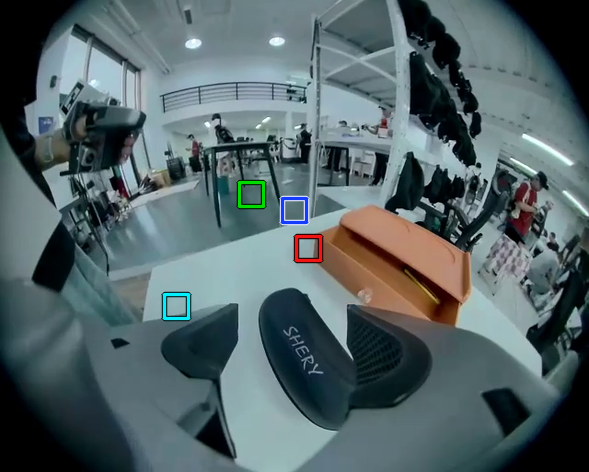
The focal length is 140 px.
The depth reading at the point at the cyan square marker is 17.2 centimeters.
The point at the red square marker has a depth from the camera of 30.7 centimeters.
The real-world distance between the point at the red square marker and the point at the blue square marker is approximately 138.0 centimeters.
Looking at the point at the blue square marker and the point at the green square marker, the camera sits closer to the point at the blue square marker.
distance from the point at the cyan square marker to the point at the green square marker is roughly 206.4 centimeters
